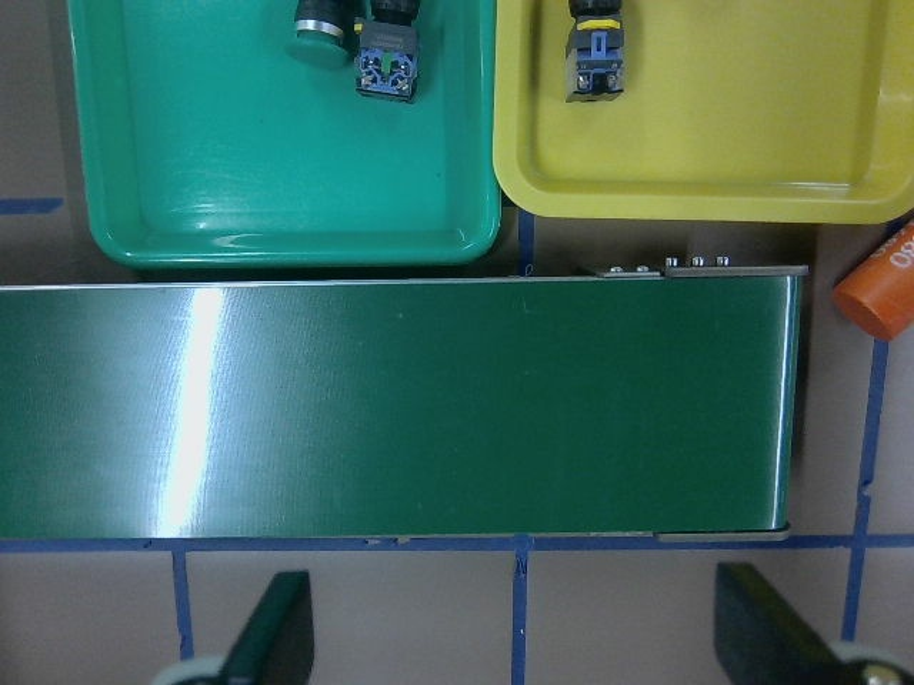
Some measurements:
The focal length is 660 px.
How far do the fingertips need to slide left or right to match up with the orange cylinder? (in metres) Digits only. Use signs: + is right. 0.236
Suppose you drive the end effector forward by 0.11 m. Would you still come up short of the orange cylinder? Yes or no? Yes
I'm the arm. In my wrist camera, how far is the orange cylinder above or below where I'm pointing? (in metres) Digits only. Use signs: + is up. 0.059
